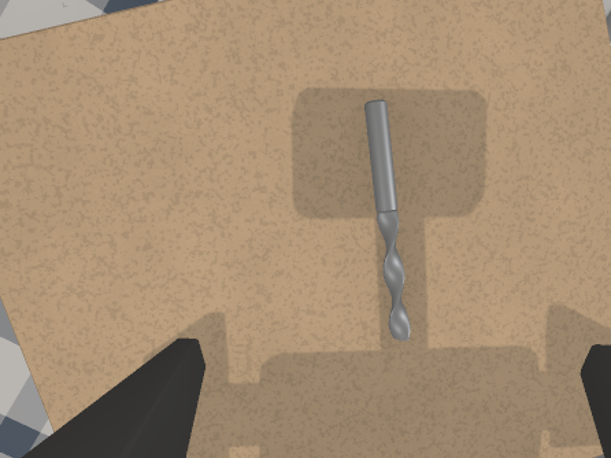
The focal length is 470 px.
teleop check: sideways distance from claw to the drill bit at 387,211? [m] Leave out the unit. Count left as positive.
0.001

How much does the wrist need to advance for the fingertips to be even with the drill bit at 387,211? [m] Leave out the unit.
0.038

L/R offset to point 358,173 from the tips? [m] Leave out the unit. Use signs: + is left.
0.010

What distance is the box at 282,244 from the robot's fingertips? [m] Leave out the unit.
0.049

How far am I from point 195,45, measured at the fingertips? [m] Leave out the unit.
0.106

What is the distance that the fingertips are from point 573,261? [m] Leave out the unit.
0.078

